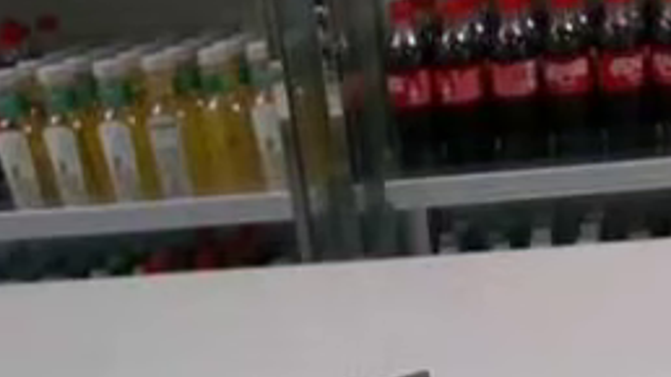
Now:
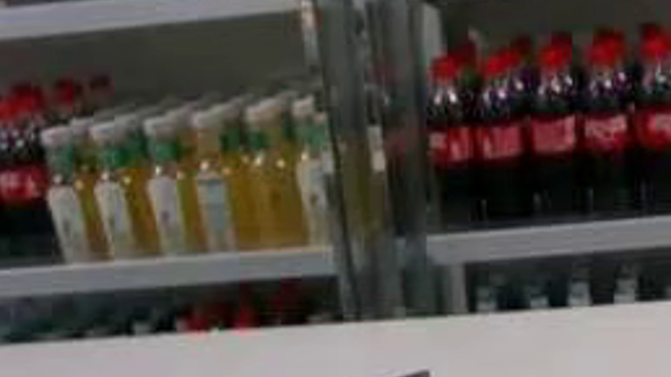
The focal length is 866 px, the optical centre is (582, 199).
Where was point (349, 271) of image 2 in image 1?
[308, 216]
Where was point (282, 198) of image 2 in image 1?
[238, 143]
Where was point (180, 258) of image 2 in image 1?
[135, 204]
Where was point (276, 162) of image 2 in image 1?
[232, 106]
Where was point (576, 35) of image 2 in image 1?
out of view
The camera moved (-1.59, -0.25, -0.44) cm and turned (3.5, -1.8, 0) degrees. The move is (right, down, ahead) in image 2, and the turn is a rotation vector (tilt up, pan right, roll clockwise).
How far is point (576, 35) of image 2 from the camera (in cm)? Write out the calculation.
Same point in image 1: out of view, so can't triangulate
Depth ≈ 143.5 cm
